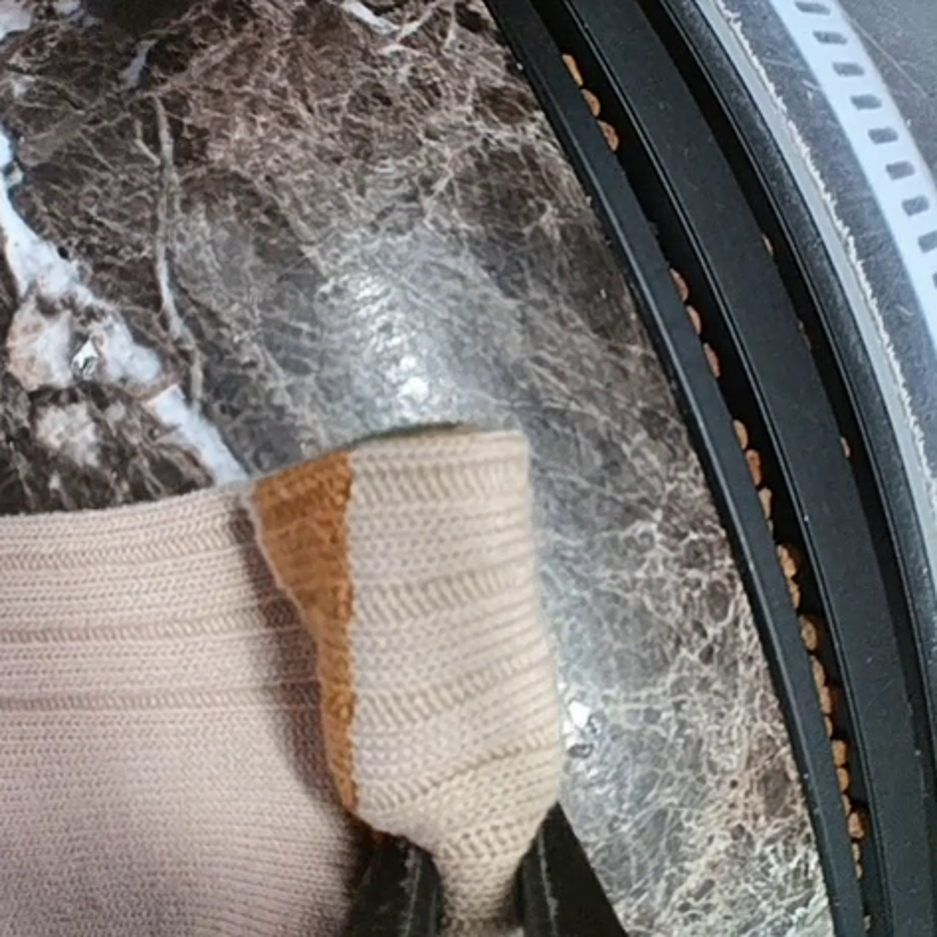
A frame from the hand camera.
Question: to get to the black edge rail at x=710, y=422, which way does the gripper go and how far on each axis
Answer: 4.4 cm to the right, 4.4 cm up and 5.3 cm forward, gripper frame.

